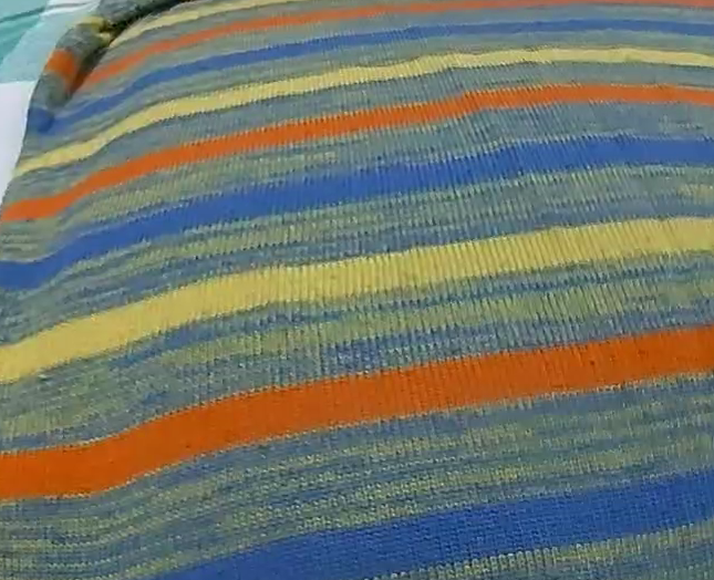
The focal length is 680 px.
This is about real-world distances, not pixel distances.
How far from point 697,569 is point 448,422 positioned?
47 millimetres

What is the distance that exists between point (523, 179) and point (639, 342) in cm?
5.0

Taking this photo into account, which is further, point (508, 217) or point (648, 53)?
point (648, 53)

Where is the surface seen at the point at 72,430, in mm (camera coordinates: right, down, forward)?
(-52, 23, 114)

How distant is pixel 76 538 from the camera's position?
0.102 meters

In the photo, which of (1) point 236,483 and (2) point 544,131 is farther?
(2) point 544,131

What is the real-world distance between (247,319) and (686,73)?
0.153 metres

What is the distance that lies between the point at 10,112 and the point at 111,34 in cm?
5.4

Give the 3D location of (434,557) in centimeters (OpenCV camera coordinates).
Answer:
(1.1, 3.8, 9.2)

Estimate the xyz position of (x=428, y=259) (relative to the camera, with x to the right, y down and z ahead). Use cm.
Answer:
(1.4, -0.6, 13.2)

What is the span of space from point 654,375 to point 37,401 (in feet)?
0.371

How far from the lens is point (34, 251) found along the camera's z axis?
15.3cm

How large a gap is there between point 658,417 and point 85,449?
0.099 meters

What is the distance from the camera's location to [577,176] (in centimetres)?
14.8

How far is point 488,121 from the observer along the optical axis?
166mm

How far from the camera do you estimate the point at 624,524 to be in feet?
0.310

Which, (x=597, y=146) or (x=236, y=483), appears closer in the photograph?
(x=236, y=483)

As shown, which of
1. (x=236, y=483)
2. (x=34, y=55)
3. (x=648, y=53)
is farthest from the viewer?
(x=34, y=55)

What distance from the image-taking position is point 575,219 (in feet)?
0.448

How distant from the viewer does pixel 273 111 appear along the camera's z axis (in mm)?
181

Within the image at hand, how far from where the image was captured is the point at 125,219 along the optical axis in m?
0.154

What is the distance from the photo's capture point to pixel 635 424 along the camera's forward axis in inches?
4.08

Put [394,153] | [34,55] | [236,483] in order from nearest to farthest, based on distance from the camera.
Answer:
[236,483]
[394,153]
[34,55]
